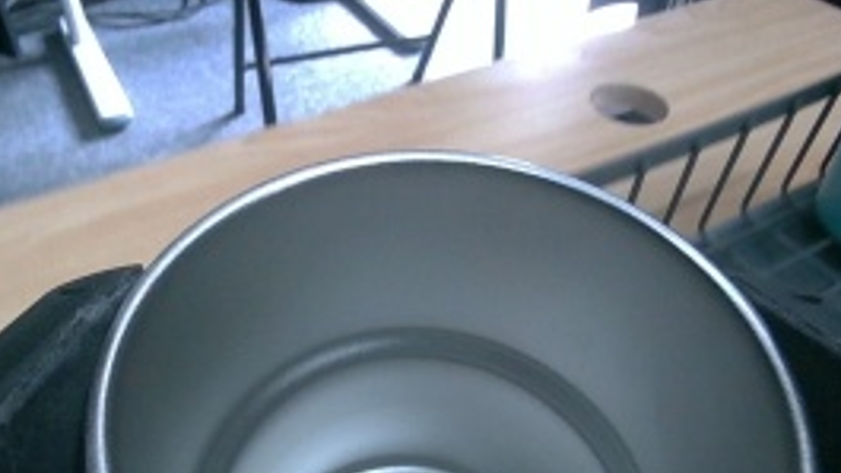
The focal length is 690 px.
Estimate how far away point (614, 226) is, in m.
0.09
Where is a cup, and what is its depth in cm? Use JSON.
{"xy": [452, 430], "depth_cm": 11.4}
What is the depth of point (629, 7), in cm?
151.5
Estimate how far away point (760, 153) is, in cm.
40.4
